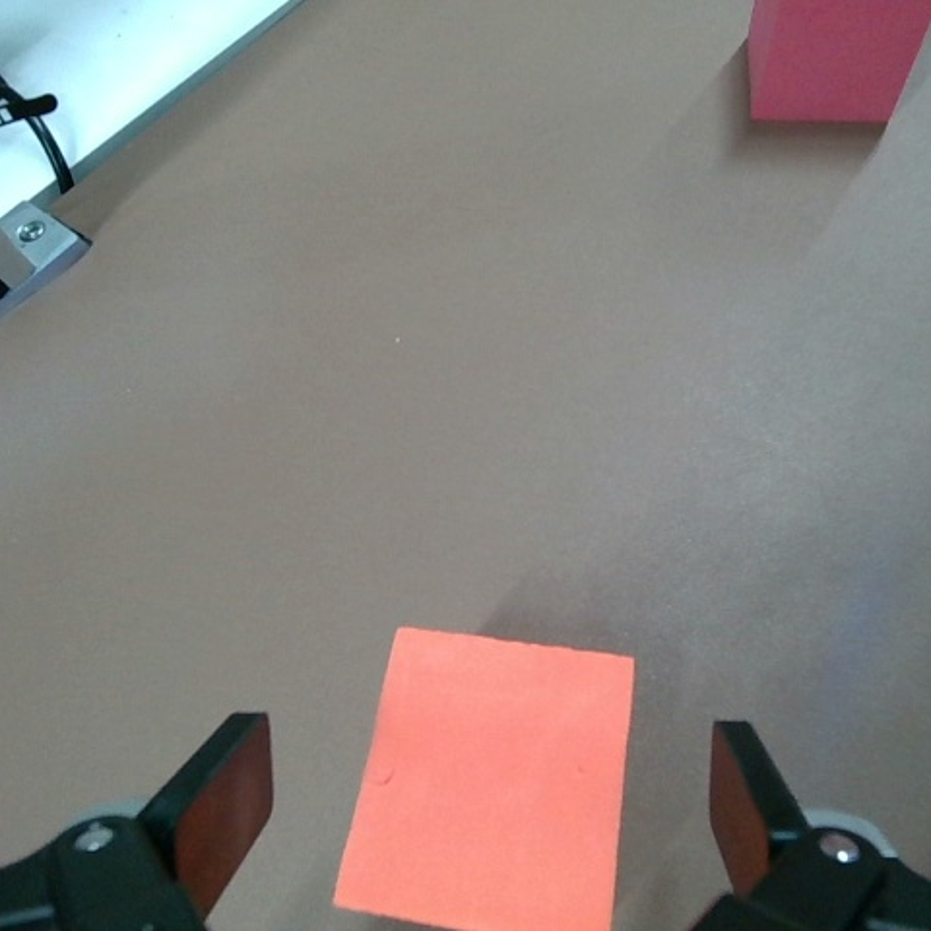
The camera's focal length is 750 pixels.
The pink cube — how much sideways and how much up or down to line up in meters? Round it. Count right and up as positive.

(0.13, 0.22)

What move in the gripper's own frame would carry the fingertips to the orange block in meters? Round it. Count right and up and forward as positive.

(0.00, -0.01, 0.00)

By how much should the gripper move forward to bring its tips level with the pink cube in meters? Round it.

0.16

